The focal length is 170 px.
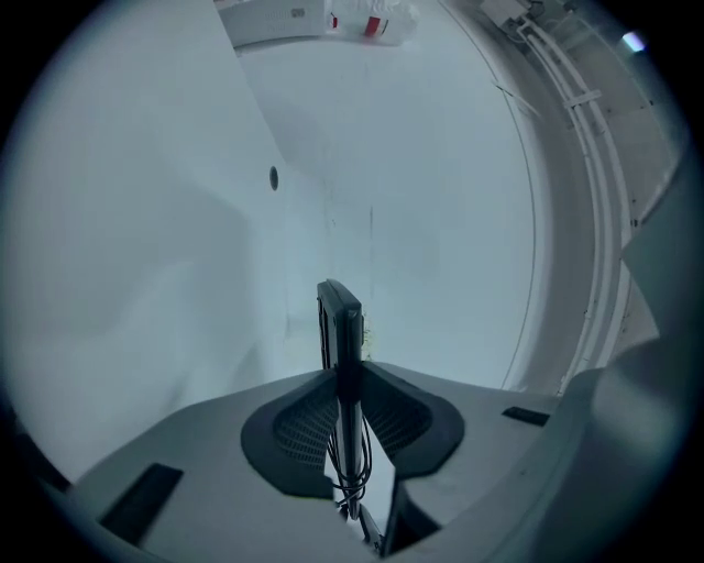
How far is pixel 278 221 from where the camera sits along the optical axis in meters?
0.479

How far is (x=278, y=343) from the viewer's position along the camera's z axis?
48.4 centimetres

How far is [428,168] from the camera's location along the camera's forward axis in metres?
0.579

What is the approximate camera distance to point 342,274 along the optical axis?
59.3 cm

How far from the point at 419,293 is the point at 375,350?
0.985 ft

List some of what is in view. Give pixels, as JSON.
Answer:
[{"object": "keyboard", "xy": [343, 324]}]

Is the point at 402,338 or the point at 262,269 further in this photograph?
the point at 402,338

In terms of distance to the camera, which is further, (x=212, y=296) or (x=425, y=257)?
(x=425, y=257)

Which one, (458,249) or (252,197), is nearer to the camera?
(252,197)

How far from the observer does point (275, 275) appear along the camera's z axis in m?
0.468

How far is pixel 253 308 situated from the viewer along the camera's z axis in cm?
32.7

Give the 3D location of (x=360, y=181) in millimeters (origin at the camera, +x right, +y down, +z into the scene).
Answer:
(26, -368, 551)

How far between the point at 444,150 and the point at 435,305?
0.709 metres

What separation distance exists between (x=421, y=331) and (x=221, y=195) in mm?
785

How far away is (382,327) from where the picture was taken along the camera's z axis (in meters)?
0.649

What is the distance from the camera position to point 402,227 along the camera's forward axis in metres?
0.600

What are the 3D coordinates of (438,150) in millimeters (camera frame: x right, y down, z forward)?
(377, -588, 571)

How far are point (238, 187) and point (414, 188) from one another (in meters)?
0.600
